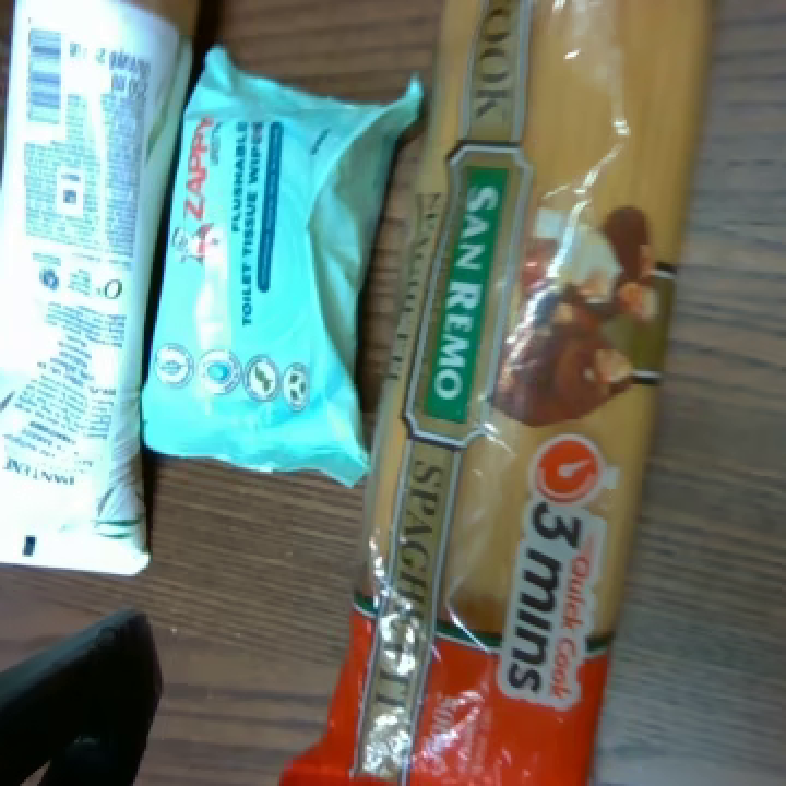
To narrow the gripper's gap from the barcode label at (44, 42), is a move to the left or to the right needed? Left
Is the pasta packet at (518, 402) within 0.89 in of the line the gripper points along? Yes
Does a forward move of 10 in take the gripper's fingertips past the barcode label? Yes
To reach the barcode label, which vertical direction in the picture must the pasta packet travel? Up
